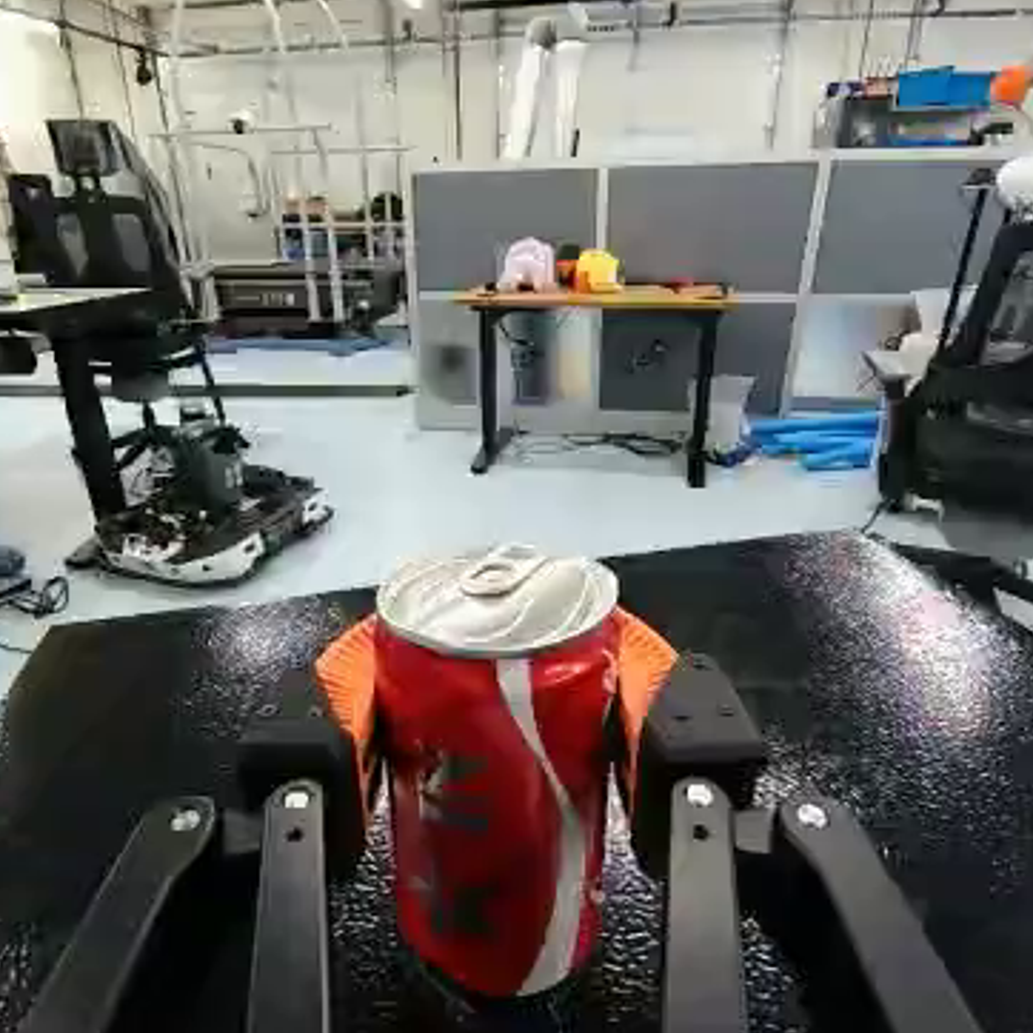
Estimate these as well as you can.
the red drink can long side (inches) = 4
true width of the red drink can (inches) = 2
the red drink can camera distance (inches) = 6
